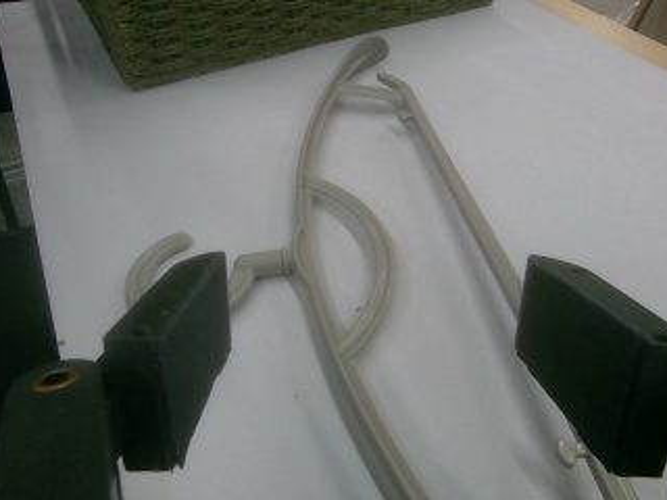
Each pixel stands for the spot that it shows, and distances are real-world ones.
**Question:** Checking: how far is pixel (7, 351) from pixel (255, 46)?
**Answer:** They're about 27.8 cm apart.

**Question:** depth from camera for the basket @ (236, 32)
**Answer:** Roughly 34.8 cm from the viewpoint.

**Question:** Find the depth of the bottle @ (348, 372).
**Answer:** I'd need a view that shows the bottle, and this one doesn't.

